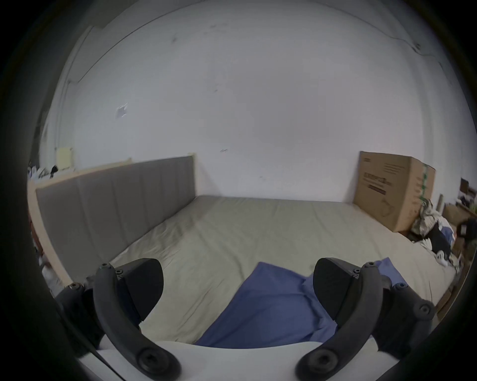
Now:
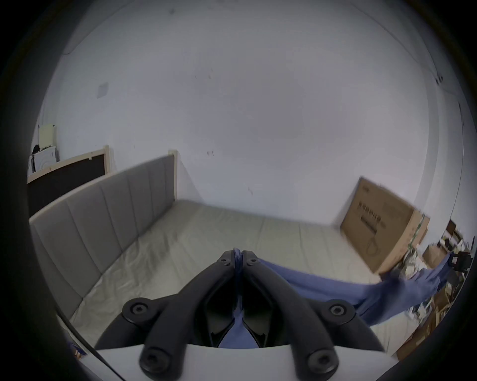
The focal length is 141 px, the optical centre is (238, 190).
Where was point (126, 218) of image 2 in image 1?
[155, 201]
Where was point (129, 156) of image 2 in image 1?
hidden
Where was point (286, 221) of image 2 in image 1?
[300, 202]
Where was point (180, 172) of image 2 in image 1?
[199, 171]
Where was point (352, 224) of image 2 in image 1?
[362, 195]
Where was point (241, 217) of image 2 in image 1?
[257, 202]
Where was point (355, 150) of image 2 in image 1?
[348, 127]
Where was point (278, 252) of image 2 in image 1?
[295, 221]
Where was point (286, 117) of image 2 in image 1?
[281, 111]
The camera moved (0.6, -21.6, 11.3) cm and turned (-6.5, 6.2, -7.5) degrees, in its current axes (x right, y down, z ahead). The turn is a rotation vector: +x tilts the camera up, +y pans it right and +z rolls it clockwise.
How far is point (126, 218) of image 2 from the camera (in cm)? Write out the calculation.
Same point in image 1: (155, 201)
Lens distortion: too large to triangulate
Depth ≈ 52.6 cm
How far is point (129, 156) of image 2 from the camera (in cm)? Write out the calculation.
Same point in image 1: hidden, so can't triangulate
Depth ≈ 101.0 cm
